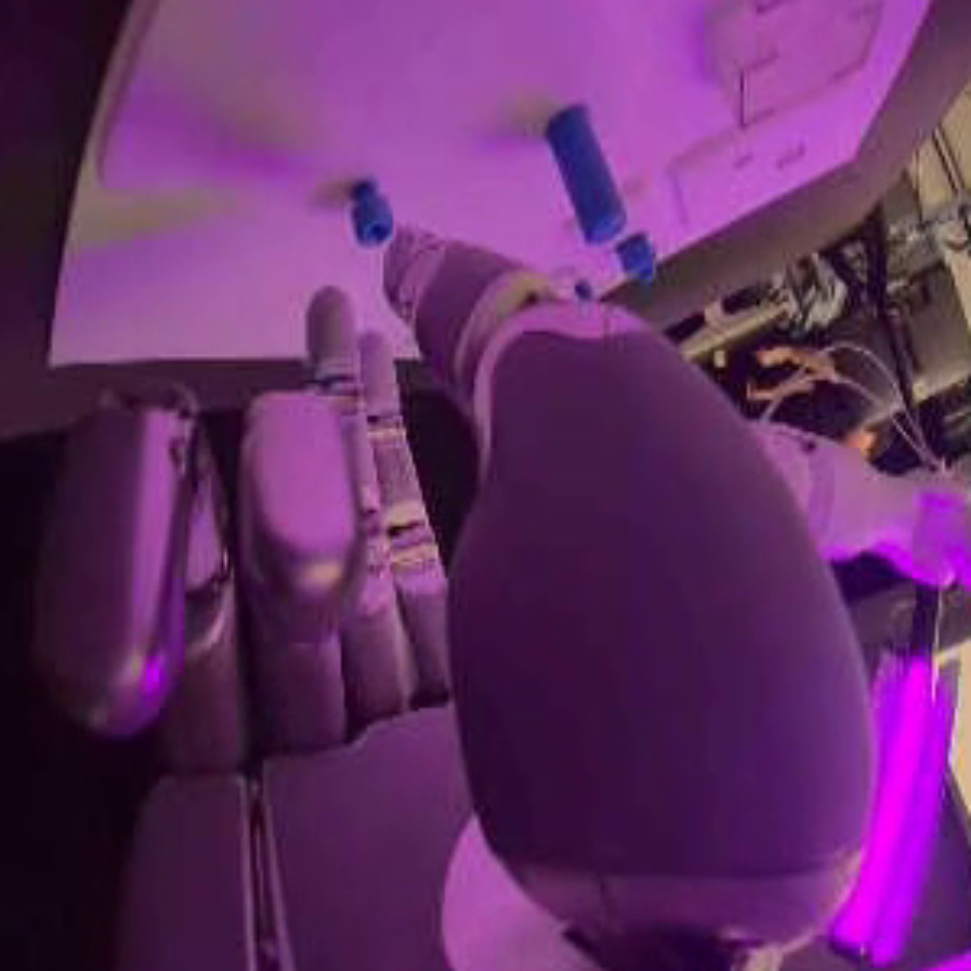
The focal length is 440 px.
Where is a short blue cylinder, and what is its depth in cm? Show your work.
Position in the image: (586, 173)
Opposite edges: (562, 110), (609, 238)
Size in pixels = √((609 - 562)² + (238 - 110)²) = 136 px
Real size ≈ 4.3 cm
Depth = focal length · real size / size in pixels = 440 · 4.3 / 136 = 13.9 cm
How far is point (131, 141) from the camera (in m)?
0.08
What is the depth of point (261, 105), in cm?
9.4
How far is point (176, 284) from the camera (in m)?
0.14
